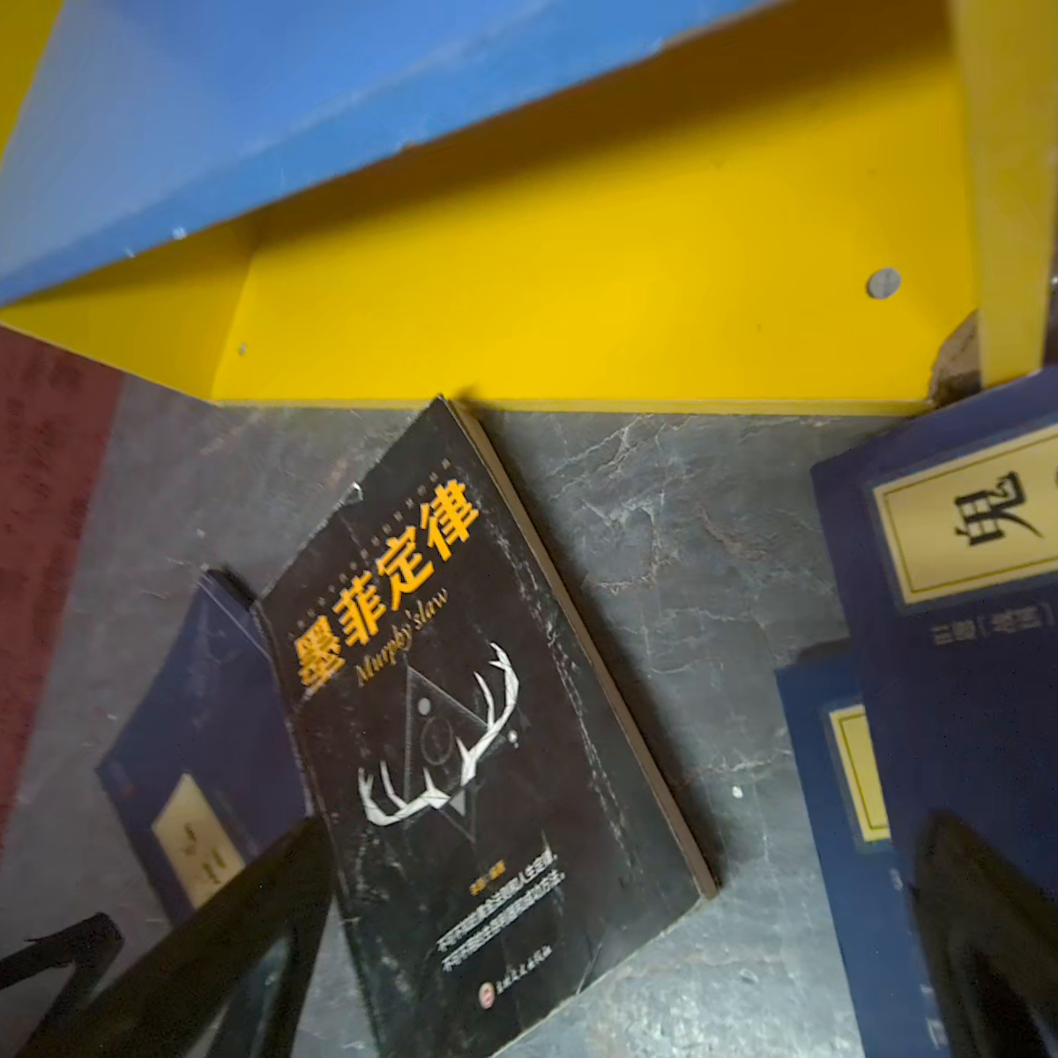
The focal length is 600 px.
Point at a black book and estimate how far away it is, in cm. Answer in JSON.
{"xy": [522, 865], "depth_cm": 20.2}
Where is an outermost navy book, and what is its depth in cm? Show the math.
Pixel: (892, 997)
Edges: (821, 866), (892, 848)
Size in pixels = sqrt((892 - 821)^2 + (866 - 848)^2) = 73 px
Actual size: about 1.8 cm
Distance from the camera = focal length * actual size / size in pixels = 600 * 1.8 / 73 = 14.8 cm
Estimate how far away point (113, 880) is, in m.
0.38
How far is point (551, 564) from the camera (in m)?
0.24
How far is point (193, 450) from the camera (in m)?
0.46
